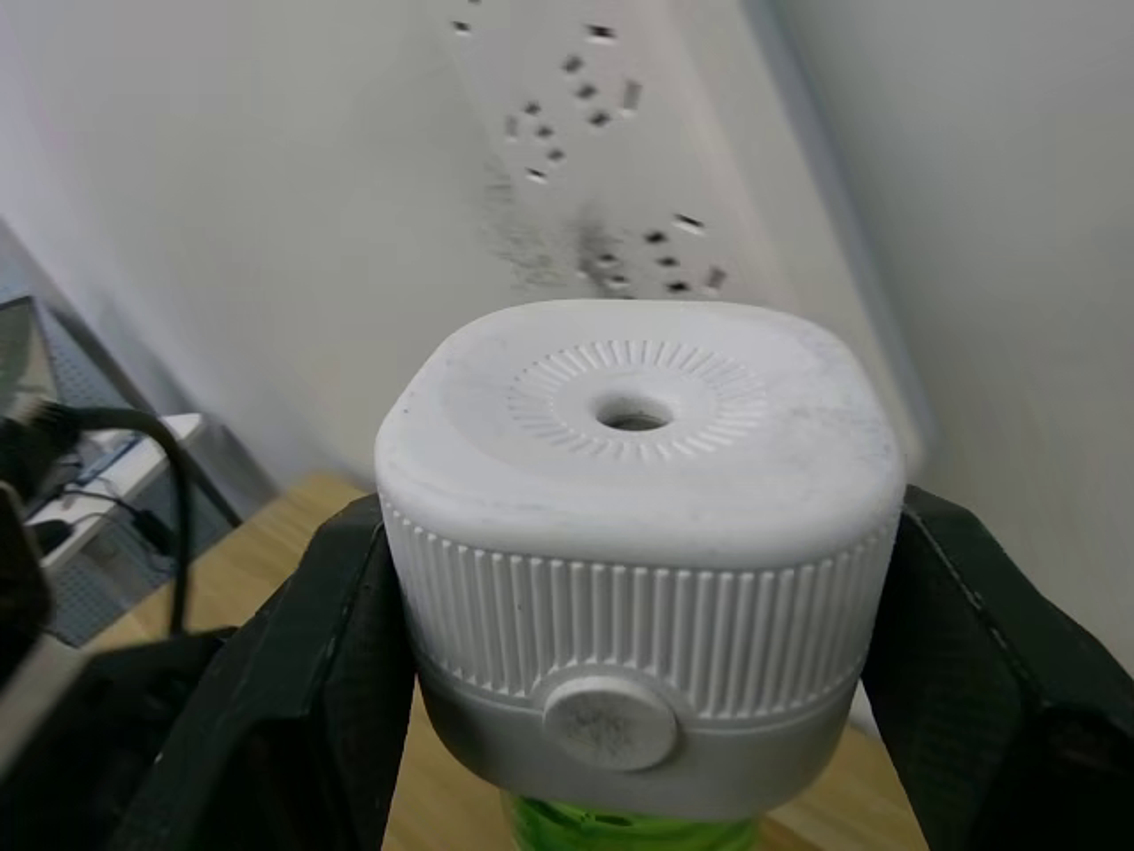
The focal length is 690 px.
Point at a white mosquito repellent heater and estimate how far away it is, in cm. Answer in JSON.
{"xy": [644, 495], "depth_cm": 6.4}
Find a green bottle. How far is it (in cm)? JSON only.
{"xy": [541, 825], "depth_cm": 8.4}
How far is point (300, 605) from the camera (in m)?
0.067
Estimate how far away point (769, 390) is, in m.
0.081
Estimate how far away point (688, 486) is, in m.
0.065
